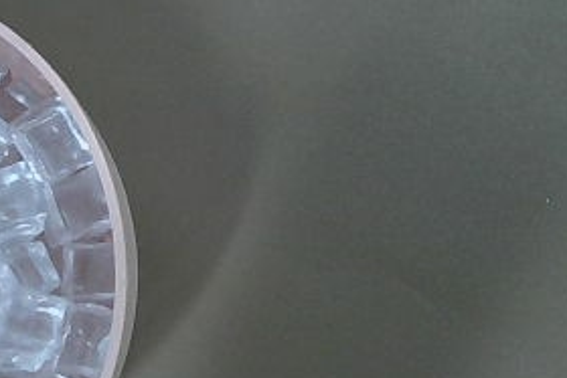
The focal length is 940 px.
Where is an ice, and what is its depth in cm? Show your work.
Position in the image: (49, 138)
Opposite edges: (33, 110), (67, 172)
Apparent size = √((67 - 33)² + (172 - 110)²) = 71 px
True size ≈ 2.4 cm
Depth = focal length × true size / apparent size = 940 × 2.4 / 71 = 31.8 cm
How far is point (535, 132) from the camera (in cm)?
34.5
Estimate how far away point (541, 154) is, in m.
0.344
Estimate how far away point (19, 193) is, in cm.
32.9
